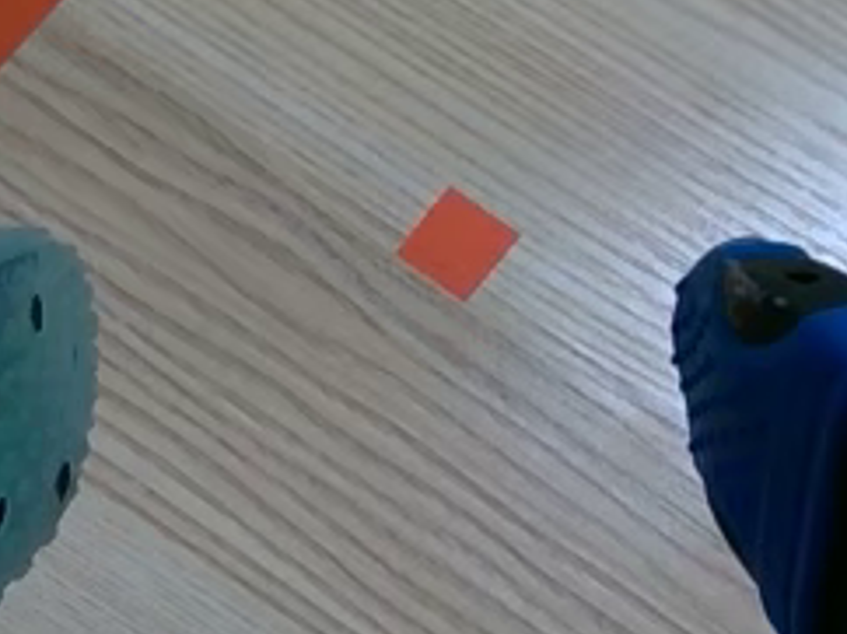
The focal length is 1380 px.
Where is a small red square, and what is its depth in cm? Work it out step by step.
Location: (456, 243)
Edge pixels: (432, 278), (483, 210)
Apparent span = √((483 − 432)² + (278 − 210)²) = 85 px
Actual span ≈ 2.0 cm
Distance = focal length × actual span ÷ apparent span = 1380 × 2.0 ÷ 85 = 32.5 cm
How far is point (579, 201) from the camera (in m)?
0.320
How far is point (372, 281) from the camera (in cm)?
30.7
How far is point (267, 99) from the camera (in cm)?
31.7
